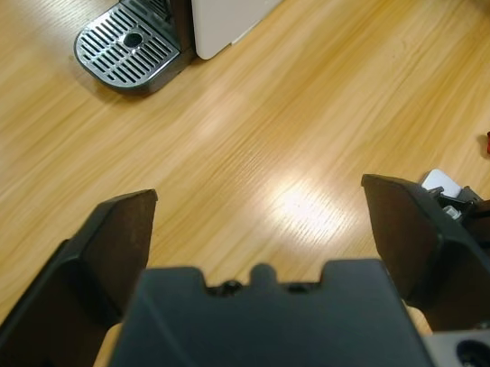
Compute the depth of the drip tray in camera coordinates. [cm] Approximately 26.0 cm.
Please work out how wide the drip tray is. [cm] Approximately 8.4 cm.
